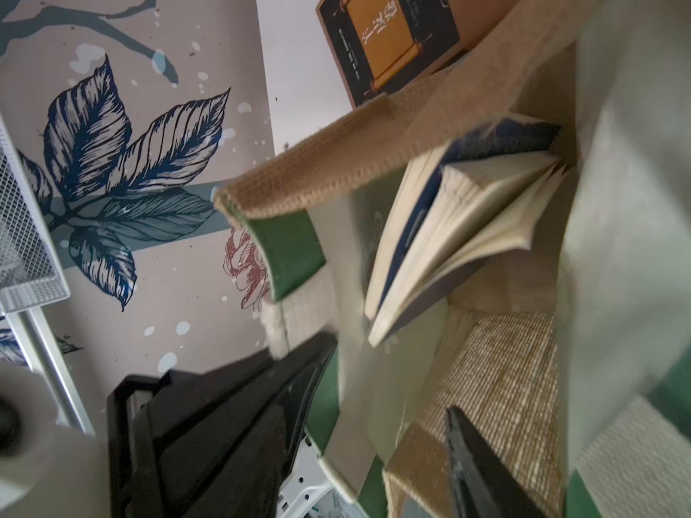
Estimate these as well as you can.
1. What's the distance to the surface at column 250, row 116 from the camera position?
0.558 meters.
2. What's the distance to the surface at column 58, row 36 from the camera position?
0.376 meters.
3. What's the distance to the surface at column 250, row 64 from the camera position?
0.537 meters.
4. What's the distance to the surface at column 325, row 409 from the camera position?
0.175 meters.
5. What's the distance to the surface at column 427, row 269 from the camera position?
0.144 meters.
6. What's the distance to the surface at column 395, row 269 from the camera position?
0.154 meters.
